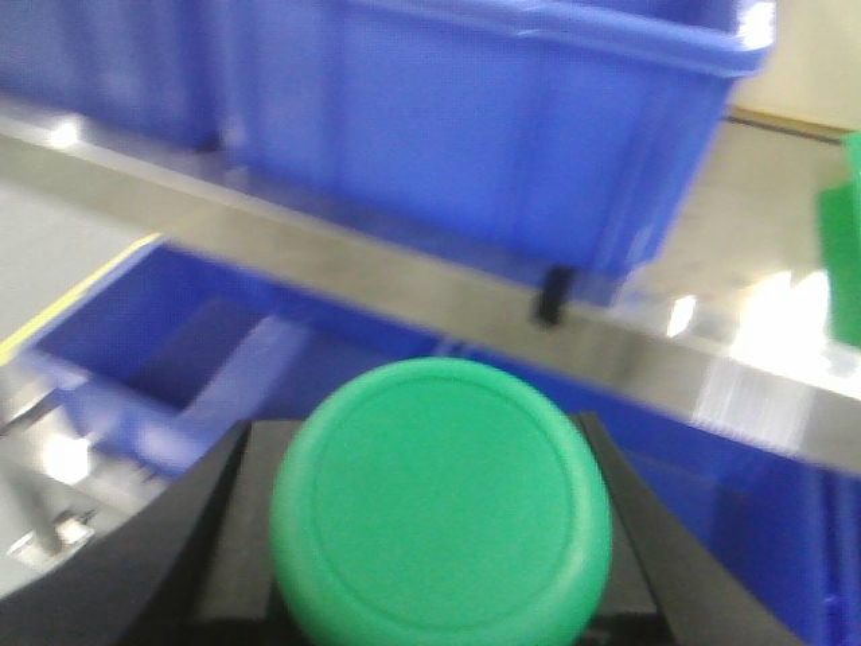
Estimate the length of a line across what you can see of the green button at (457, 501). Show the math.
Actual size ≈ 4.2 cm
Edges: (272, 501), (608, 501)
Size in the image = 608 - 272 = 336 px
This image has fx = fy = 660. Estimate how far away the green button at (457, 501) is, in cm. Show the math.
Depth = focal length · actual size / size in the image = 660 · 4.2 / 336 = 8.2 cm
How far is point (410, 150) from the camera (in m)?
0.431
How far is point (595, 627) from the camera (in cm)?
7.8
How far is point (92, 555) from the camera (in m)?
0.077
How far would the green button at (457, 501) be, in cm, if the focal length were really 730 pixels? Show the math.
Depth = focal length · actual size / size in the image = 730 · 4.2 / 336 = 9.1 cm
